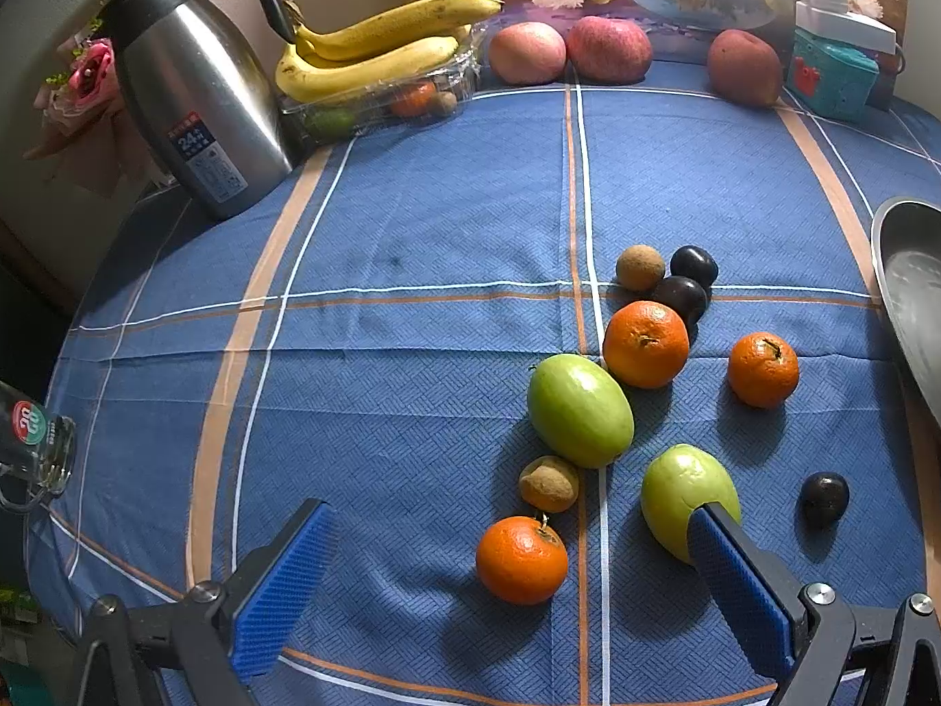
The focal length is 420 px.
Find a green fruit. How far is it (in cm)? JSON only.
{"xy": [579, 410], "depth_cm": 16.1}
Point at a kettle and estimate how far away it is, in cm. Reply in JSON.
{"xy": [210, 126], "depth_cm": 23.4}
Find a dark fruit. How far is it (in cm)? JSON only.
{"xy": [823, 497], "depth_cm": 14.6}
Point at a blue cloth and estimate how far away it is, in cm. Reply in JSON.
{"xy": [431, 262], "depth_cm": 24.6}
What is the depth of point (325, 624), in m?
0.17
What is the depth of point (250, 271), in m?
0.27
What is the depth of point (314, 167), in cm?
31.6
